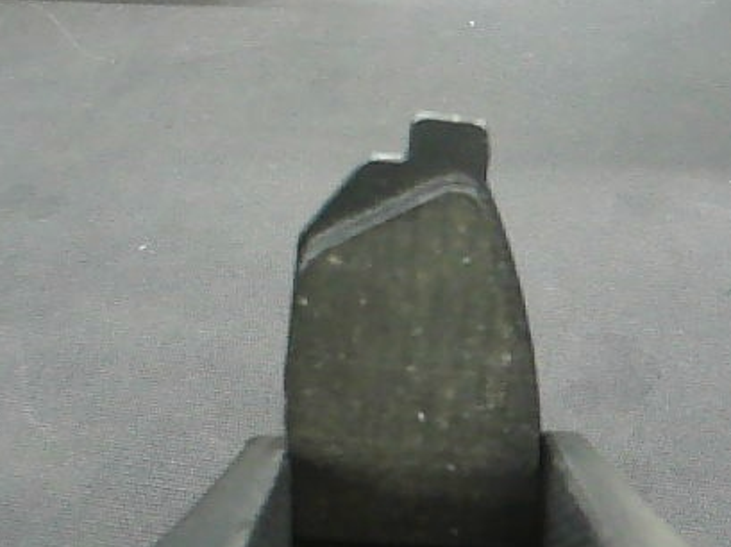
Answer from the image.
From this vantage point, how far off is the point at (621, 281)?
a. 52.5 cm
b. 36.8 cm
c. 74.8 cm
a.
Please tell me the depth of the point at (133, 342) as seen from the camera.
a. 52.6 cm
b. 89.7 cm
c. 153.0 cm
a.
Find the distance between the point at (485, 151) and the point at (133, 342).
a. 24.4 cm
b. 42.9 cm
b.
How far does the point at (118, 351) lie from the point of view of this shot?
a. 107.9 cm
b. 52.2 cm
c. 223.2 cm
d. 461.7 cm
b.
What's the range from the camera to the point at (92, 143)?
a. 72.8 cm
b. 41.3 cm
a.
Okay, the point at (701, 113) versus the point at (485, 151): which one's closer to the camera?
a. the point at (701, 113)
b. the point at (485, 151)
b.
